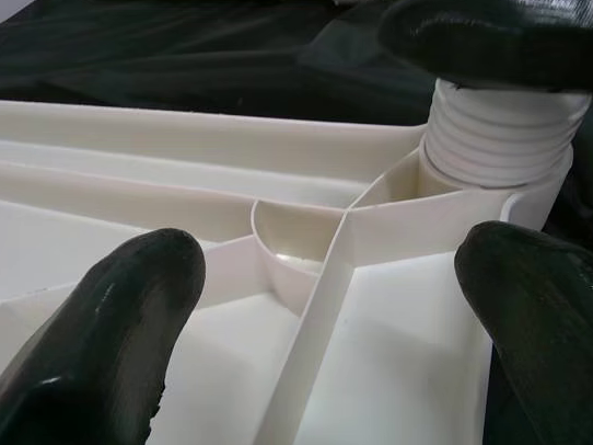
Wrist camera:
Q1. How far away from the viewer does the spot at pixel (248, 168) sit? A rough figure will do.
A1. 25 centimeters, roughly.

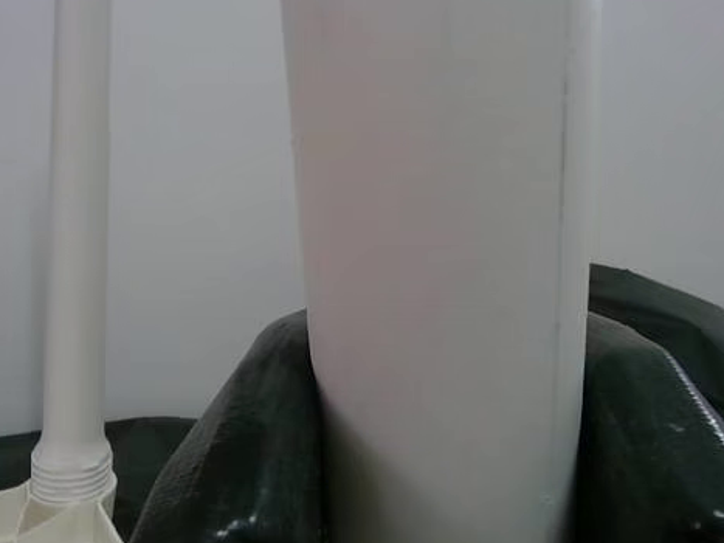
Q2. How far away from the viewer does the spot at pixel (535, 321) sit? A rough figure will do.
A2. 6 centimeters, roughly.

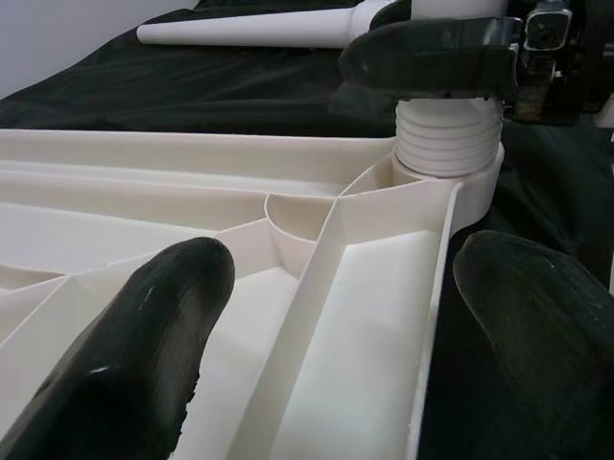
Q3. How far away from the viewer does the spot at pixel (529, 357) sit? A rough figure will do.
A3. 7 centimeters, roughly.

